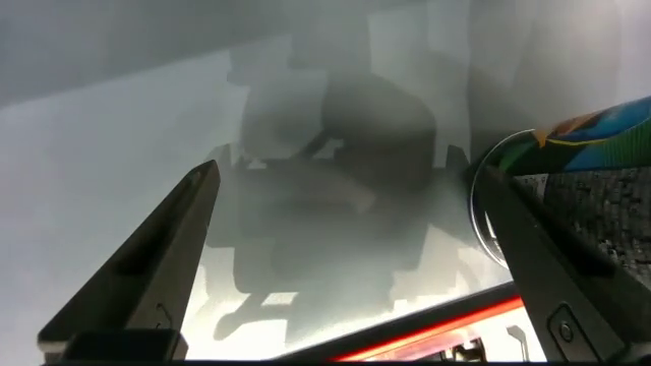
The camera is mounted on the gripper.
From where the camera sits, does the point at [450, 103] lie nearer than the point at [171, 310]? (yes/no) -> no
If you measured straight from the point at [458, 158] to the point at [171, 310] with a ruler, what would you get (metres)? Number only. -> 0.131
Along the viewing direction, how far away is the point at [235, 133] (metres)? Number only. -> 0.149
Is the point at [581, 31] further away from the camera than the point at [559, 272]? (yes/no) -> yes
